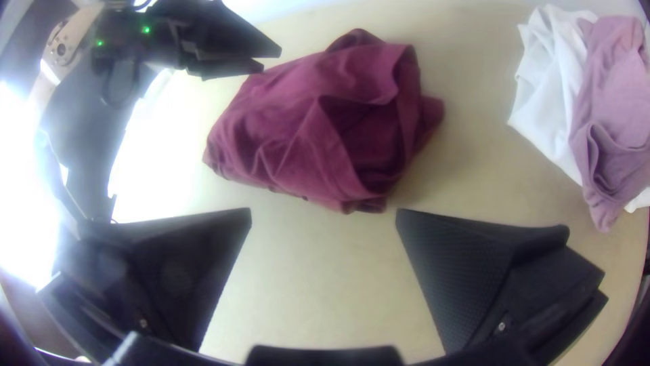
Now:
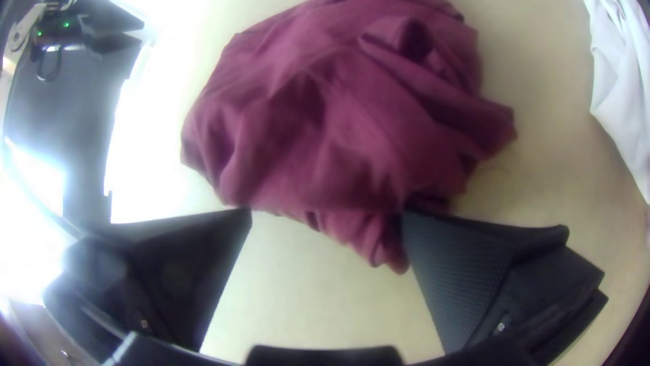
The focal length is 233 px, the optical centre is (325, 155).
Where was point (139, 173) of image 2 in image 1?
[152, 178]
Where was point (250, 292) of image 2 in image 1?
[243, 264]
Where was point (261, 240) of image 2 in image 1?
[258, 221]
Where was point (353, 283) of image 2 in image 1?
[322, 247]
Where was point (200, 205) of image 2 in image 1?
[211, 199]
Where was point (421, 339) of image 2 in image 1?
[373, 296]
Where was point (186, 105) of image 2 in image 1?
[207, 125]
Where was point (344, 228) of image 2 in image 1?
[314, 186]
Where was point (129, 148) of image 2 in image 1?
[143, 157]
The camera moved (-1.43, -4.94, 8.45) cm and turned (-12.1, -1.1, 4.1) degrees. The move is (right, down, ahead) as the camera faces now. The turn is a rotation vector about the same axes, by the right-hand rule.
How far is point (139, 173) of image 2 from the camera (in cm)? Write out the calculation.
Same point in image 1: (152, 178)
Lens distortion: too large to triangulate
Estimated depth: about 37.4 cm
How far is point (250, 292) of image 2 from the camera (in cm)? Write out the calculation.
Same point in image 1: (243, 264)
Lens distortion: too large to triangulate
Estimated depth: about 19.0 cm
